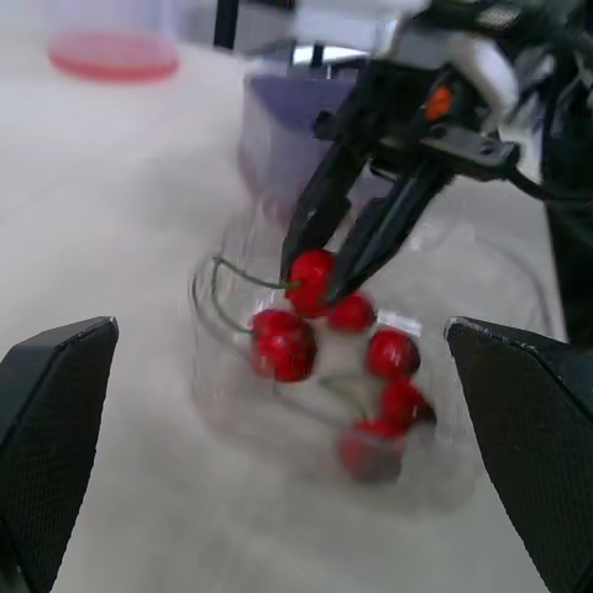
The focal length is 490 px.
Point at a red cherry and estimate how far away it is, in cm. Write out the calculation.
Location: (392, 355)
Edge pixels: (367, 354), (418, 354)
Span in the image = 418 − 367 = 51 px
True span ≈ 2.8 cm
Distance from the camera = focal length × true span ÷ span in the image = 490 × 2.8 ÷ 51 = 26.9 cm
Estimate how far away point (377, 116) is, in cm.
20.8
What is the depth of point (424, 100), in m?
0.193
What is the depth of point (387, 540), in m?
0.210
